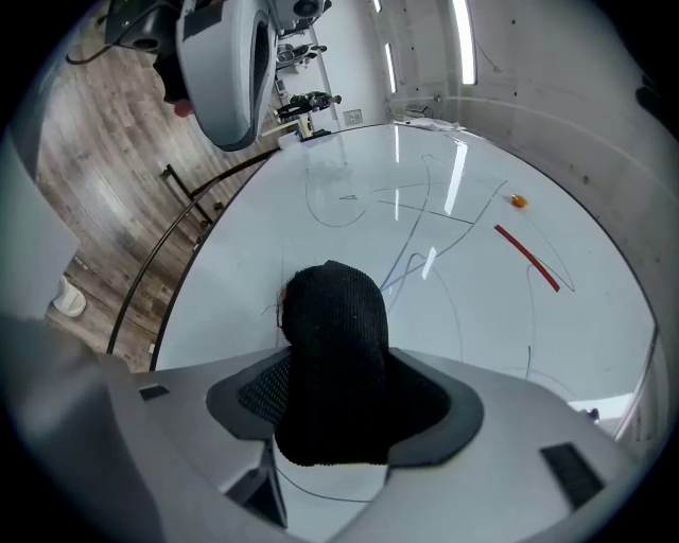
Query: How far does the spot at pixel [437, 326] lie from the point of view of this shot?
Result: Roughly 4 in from the viewpoint.
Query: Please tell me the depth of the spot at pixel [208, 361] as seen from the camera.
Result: Somewhere near 5 in.
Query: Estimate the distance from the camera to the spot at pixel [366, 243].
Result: I'd say 7 in.
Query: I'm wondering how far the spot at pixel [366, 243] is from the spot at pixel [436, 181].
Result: Just about 7 in.
